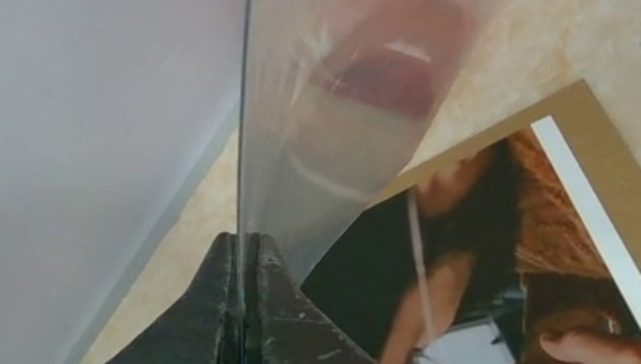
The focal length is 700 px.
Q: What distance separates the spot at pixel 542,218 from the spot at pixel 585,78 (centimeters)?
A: 11.4 cm
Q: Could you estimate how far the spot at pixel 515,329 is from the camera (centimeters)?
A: 51.6 cm
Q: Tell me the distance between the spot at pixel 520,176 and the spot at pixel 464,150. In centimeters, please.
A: 5.0 cm
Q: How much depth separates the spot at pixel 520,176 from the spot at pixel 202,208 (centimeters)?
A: 15.1 cm
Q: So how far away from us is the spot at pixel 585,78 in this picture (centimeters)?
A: 55.4 cm
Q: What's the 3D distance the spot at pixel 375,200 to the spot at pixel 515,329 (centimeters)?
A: 15.5 cm
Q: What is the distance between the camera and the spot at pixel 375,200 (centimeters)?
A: 60.5 cm
